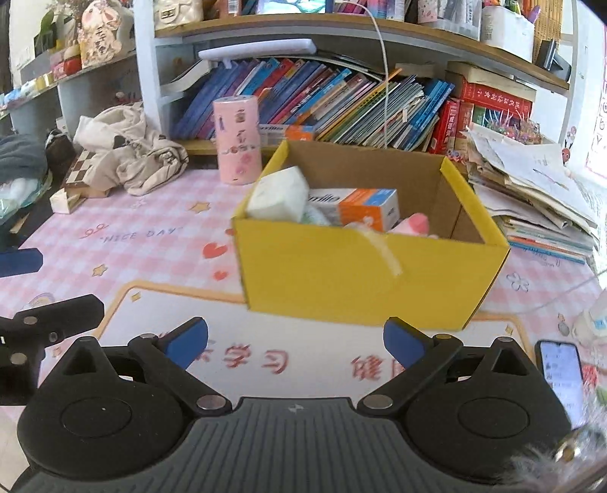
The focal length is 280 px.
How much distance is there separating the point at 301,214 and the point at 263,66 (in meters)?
0.46

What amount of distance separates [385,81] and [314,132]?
191 millimetres

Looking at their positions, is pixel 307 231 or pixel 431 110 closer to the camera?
pixel 307 231

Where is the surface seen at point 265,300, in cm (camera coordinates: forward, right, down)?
(28.1, -2.7, 4.8)

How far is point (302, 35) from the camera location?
1.697 feet

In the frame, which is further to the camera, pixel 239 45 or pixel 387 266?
pixel 239 45

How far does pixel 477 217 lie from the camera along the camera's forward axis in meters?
0.25

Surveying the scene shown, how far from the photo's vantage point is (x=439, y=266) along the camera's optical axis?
214 mm

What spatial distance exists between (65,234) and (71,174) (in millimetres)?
190

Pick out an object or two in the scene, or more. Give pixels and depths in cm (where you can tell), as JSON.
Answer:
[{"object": "white tissue pack", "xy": [279, 195], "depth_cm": 23.1}, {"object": "yellow cardboard box", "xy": [342, 277], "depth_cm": 24.0}, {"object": "pink checked desk mat", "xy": [114, 246], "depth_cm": 38.2}, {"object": "pink cylinder", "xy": [237, 140], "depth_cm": 46.7}, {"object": "lit phone", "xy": [562, 376]}]

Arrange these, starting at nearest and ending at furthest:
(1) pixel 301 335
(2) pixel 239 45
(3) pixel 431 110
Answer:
(1) pixel 301 335 < (2) pixel 239 45 < (3) pixel 431 110

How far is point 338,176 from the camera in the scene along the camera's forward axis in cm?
39.9

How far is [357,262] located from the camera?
227mm

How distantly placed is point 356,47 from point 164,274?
0.64 meters

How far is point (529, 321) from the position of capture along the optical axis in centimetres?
26.7

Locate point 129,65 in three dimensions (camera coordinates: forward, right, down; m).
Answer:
(0.692, -0.562, -0.643)

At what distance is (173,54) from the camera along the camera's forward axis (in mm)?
536

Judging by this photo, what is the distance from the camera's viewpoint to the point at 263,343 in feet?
0.88
